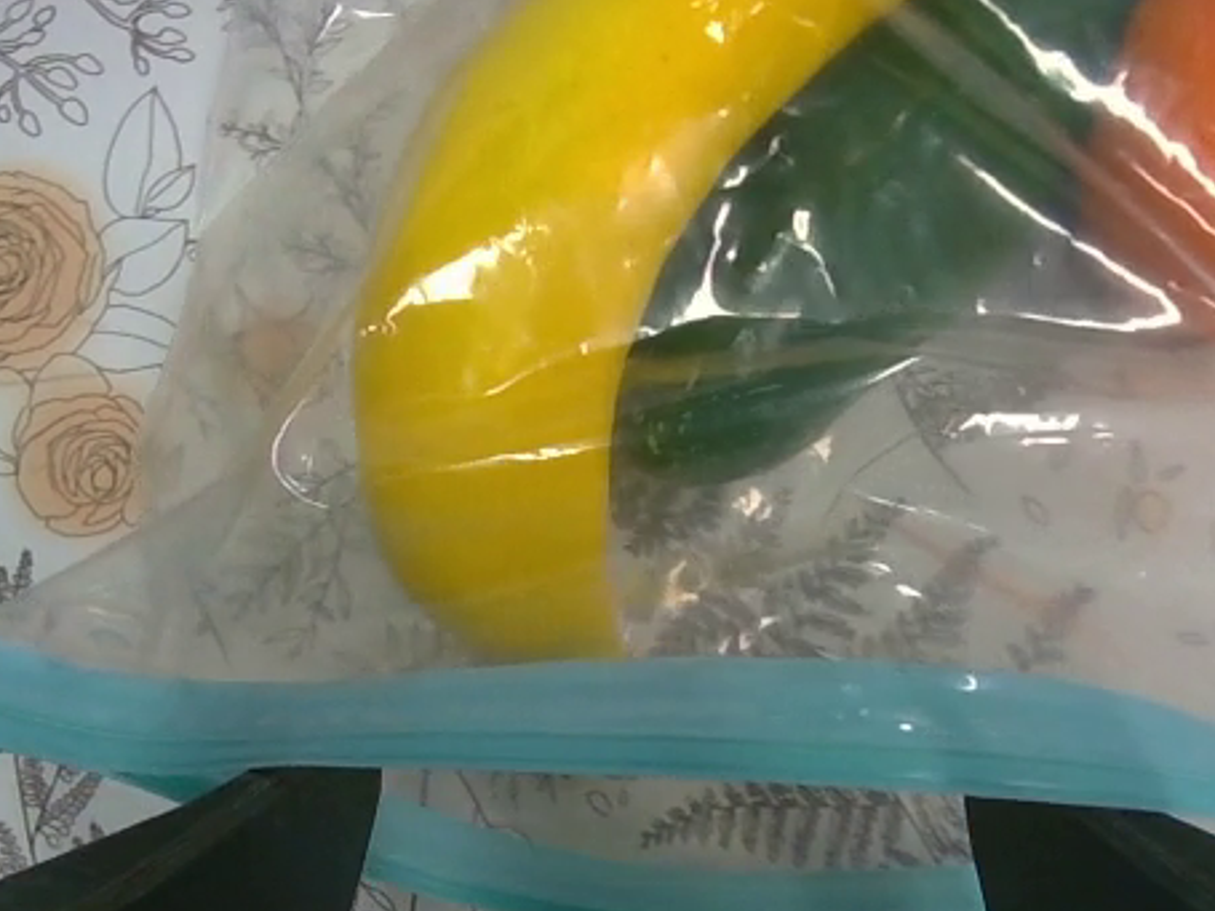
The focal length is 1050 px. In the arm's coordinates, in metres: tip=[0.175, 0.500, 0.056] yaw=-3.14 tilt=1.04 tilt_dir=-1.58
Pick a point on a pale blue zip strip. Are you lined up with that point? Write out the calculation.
Pale blue zip strip: at (1005, 762)
Spot straight below the gripper: (666, 750)
Gap right in the image ≈ 0.041 m
Gap up in the image ≈ -0.002 m
Image right, in the arm's axes = (cos(yaw), sin(yaw)) = (cos(-3.14), sin(-3.14)) = (-1.000, -0.002)
Image up, in the arm's axes = (-sin(yaw), cos(yaw)) = (0.002, -1.000)
Move = gap right * image right + gap up * image up = 0.041 * (-1.000, -0.002) + (-0.002) * (0.002, -1.000) = (-0.041, 0.002) m
New position = tip + move = (0.175, 0.500) + (-0.041, 0.002) = (0.134, 0.502) m
Distance to move = sqrt((-0.041)^2 + 0.002^2) = 0.041 m
Lined up (within 0.02 m)? 0.041 >= 0.02, so no
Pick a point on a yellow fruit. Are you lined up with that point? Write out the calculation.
Yellow fruit: at (583, 134)
Spot straight below the gripper: (666, 750)
Gap right in the image ≈ -0.012 m
Gap up in the image ≈ 0.080 m
Image right, in the arm's axes = (cos(yaw), sin(yaw)) = (cos(-3.14), sin(-3.14)) = (-1.000, -0.002)
Image up, in the arm's axes = (-sin(yaw), cos(yaw)) = (0.002, -1.000)
Move = gap right * image right + gap up * image up = -0.012 * (-1.000, -0.002) + 0.080 * (0.002, -1.000) = (0.012, -0.080) m
New position = tip + move = (0.175, 0.500) + (0.012, -0.080) = (0.187, 0.420) m
Distance to move = sqrt(0.012^2 + (-0.080)^2) = 0.081 m
Lined up (within 0.02 m)? 0.081 >= 0.02, so no
